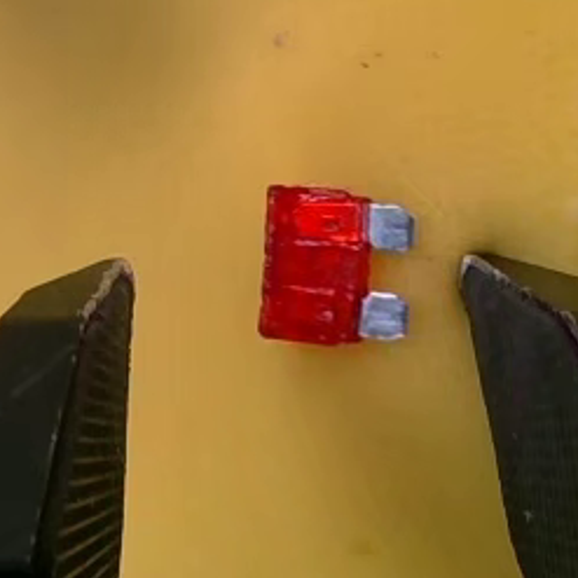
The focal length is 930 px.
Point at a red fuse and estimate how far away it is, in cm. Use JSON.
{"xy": [324, 235], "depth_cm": 10.6}
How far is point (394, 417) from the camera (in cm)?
10.5
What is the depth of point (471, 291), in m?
0.10
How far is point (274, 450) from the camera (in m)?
0.12
